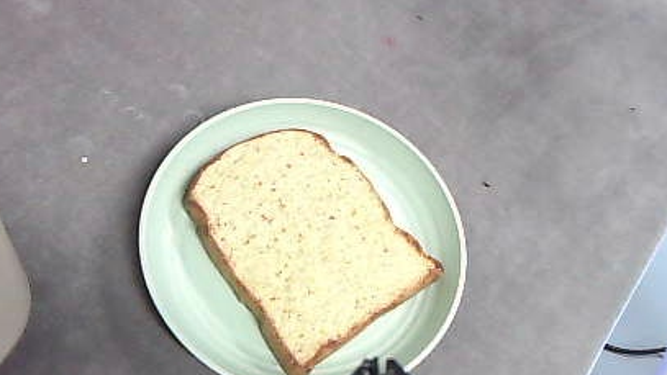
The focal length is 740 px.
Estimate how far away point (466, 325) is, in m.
0.479
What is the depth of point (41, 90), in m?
0.472
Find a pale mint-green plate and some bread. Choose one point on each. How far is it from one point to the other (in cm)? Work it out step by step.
Pale mint-green plate: pixel (194, 298), depth: about 43.5 cm
Bread: pixel (295, 226), depth: about 46.2 cm
Gap across the image: about 7.1 cm
Depth gap = 46.2 - 43.5 = 2.7 cm
Straight-line distance = sqrt(gap across the image^2 + depth gap^2) = sqrt(7.1^2 + 2.7^2) = 7.6 cm
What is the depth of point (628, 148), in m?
0.574
